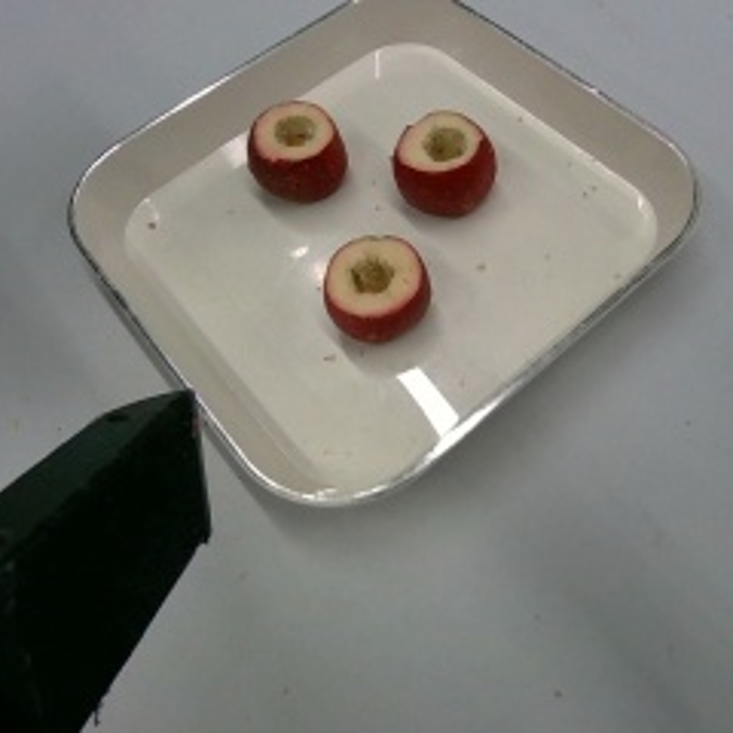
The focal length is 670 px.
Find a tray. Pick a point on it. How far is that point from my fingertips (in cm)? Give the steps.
Where the fingertips would meet: pixel (509, 404), depth ≈ 11.2 cm
Tray: pixel (337, 413), depth ≈ 18.1 cm
Ahead = object depth − fingertip depth = 18.1 − 11.2 = 6.9 cm
Right of the fingertips ≈ -4.1 cm
Down from the fingertips ≈ 0.7 cm
Straight-line distance = √(ahead² + right² + down²) = √(6.9² + (-4.1)² + 0.7²) = 8.1 cm
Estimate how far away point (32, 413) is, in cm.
19.1
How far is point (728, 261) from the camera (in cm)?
19.7
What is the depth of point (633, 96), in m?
0.230
